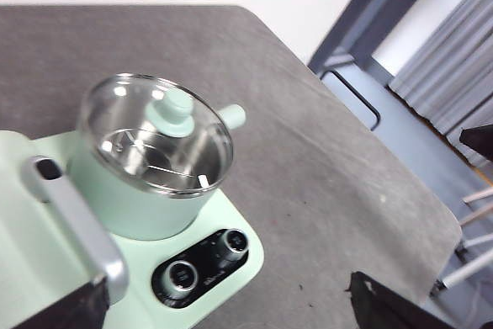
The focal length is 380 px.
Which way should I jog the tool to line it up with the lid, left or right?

left

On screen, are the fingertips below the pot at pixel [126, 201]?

yes

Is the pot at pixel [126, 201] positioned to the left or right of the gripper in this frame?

left

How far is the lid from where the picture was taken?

15.2 inches

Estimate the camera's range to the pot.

13.8 inches

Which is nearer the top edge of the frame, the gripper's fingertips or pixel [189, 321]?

the gripper's fingertips

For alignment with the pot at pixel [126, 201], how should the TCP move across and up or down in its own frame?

3.8 inches left / 2.3 inches down

